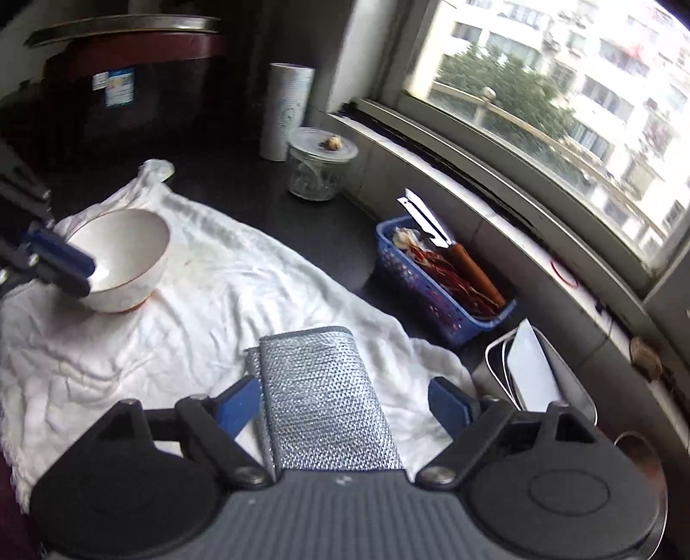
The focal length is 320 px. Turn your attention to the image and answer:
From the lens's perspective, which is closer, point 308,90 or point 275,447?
point 275,447

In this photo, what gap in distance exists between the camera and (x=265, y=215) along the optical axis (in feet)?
1.331

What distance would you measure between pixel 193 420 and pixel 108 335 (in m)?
0.233

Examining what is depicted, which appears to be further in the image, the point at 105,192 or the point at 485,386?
the point at 105,192

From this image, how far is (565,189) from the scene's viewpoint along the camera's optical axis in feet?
1.083

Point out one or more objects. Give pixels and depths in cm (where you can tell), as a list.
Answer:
- lidded glass jar [317,168]
- folded silver mesh scouring cloth [319,387]
- white paper roll [286,112]: 45.9 cm

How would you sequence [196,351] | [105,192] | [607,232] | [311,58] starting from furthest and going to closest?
[311,58] → [105,192] → [607,232] → [196,351]

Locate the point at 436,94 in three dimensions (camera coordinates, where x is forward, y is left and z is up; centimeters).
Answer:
(43.1, -15.0, 34.5)

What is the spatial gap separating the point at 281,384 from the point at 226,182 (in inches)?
13.54

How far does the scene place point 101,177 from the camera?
14.98 inches

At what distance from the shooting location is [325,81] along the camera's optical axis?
0.442 metres

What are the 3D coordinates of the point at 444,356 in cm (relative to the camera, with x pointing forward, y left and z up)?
(28.9, -9.4, -4.8)

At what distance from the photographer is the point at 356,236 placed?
16.60 inches

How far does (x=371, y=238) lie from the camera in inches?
16.82

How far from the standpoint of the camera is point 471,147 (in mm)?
405

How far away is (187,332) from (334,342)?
13.0cm

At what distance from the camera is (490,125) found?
390mm

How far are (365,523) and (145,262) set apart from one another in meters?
0.300
